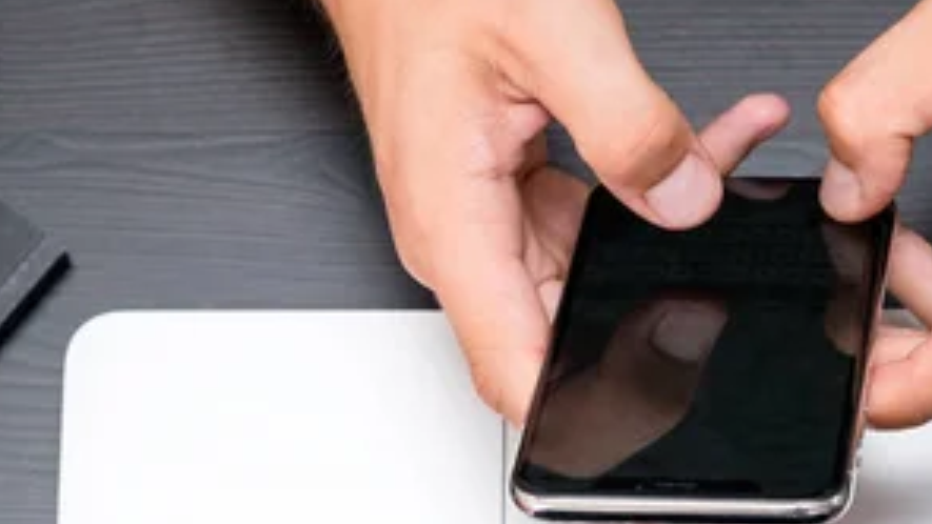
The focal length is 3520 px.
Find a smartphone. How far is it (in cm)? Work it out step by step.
Pixel: (709, 364)
Opposite edges: (532, 516), (892, 209)
Size in pixels = sqrt((892 - 532)^2 + (516 - 209)^2) = 473 px
Real size: about 10.3 cm
Depth = focal length * real size / size in pixels = 3520 * 10.3 / 473 = 76.7 cm
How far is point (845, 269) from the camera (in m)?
0.788
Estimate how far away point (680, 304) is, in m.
0.785
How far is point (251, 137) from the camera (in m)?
0.891
